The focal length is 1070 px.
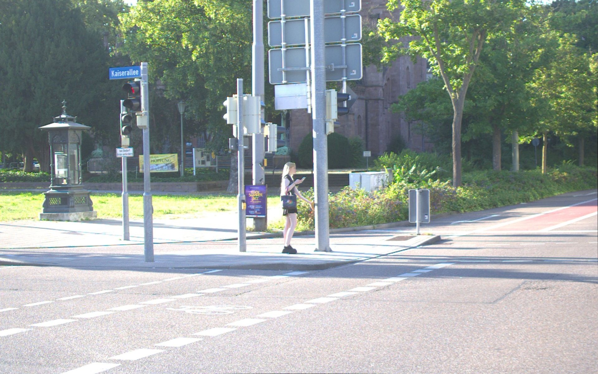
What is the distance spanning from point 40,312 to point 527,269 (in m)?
8.13

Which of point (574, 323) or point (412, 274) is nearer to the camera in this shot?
point (574, 323)

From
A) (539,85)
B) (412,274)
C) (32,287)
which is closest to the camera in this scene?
(32,287)

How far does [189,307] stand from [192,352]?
3.20 m

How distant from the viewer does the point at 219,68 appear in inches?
2007

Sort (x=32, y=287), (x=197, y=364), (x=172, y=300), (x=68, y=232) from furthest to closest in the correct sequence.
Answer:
(x=68, y=232)
(x=32, y=287)
(x=172, y=300)
(x=197, y=364)

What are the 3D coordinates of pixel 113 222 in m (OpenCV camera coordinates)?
(-5.44, 1.14, 31.69)

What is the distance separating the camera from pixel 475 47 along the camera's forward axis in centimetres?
4460

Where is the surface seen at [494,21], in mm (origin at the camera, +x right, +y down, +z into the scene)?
(7402, -5995, 39999)

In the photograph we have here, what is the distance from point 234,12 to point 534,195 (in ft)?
53.8

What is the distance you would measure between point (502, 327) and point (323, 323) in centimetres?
180

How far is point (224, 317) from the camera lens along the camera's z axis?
1134cm

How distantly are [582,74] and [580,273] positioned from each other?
4326 centimetres

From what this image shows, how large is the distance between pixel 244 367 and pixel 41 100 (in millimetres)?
56003

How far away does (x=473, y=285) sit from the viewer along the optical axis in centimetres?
1451

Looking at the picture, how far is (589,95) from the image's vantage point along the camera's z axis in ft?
194

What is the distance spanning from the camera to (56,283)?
51.2 feet

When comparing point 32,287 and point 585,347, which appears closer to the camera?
point 585,347

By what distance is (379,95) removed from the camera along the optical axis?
7950 cm

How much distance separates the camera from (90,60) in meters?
65.0

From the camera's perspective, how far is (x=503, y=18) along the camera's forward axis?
3982 centimetres

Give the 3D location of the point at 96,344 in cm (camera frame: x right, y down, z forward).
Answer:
(-179, 143, 956)

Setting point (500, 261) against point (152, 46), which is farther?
point (152, 46)
